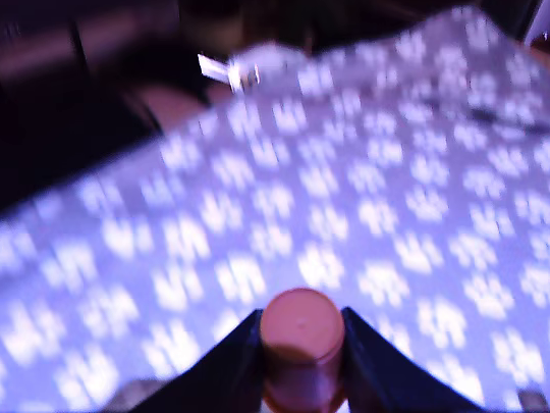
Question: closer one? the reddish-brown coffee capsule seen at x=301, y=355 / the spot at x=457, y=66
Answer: It's the reddish-brown coffee capsule seen at x=301, y=355.

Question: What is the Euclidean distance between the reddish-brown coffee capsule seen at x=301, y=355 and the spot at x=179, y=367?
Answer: approx 18.8 centimetres

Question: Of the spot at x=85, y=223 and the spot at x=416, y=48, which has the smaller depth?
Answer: The spot at x=85, y=223 is closest.

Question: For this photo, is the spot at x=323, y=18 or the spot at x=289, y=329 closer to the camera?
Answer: The spot at x=289, y=329 is closer to the camera.

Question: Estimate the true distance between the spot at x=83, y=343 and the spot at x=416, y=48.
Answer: About 41.9 centimetres apart.

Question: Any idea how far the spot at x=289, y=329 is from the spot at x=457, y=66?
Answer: Close to 45.6 centimetres.

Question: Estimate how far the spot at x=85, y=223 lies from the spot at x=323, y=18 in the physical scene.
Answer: About 36.1 centimetres apart.

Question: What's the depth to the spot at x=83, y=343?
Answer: 27.4 centimetres.

